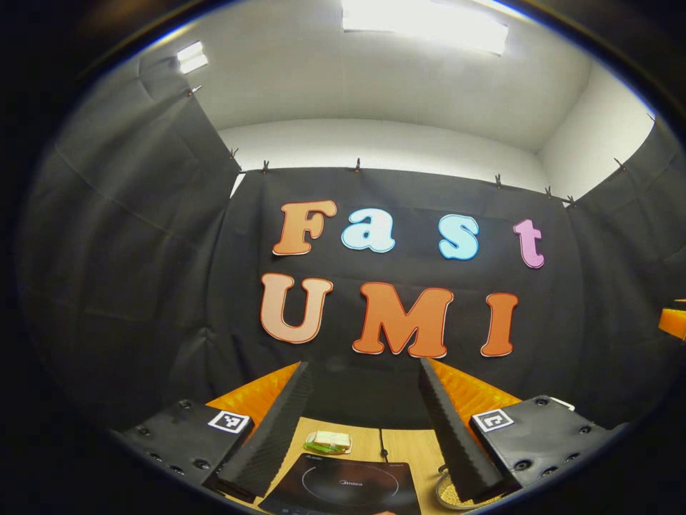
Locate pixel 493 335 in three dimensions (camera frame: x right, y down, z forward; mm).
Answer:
(543, 324, 658)

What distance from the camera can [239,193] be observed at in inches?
41.14

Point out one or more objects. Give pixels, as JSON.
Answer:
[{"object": "small white-and-green pack", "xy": [329, 441]}, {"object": "black induction cooktop", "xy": [346, 486]}]

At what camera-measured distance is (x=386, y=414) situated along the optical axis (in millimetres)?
665

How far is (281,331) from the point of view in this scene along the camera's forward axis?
2.688 ft

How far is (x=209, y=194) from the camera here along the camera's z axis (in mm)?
922

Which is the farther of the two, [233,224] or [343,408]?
[233,224]

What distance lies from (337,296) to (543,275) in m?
0.863

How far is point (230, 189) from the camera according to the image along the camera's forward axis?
1.086 metres

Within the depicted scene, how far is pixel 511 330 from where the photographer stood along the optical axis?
641mm

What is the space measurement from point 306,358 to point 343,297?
30.4 cm

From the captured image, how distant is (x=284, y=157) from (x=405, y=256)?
1.677 m

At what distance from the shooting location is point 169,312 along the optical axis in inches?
26.20

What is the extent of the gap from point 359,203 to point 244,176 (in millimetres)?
660

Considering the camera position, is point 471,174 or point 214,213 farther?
point 471,174

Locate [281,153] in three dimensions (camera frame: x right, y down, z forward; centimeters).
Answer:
(-59.2, -111.0, 190.4)

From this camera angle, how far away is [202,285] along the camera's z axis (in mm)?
865

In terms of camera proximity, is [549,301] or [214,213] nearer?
[549,301]
